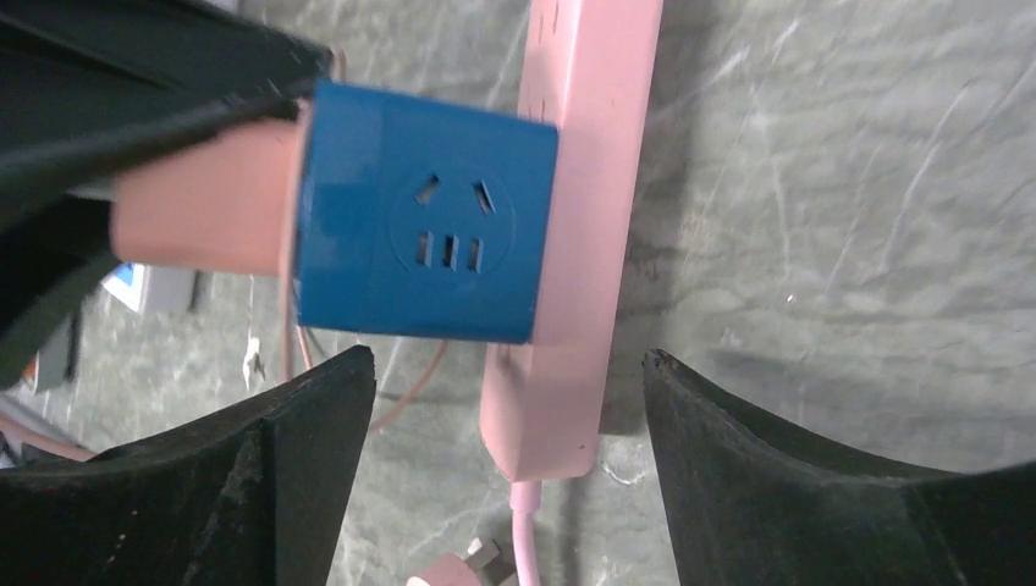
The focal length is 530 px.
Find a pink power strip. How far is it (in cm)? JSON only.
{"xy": [591, 42], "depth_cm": 13.6}
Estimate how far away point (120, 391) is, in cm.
40.0
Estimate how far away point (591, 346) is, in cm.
15.1
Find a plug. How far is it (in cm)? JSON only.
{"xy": [429, 171], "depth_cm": 12.7}
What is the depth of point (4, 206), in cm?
10.6
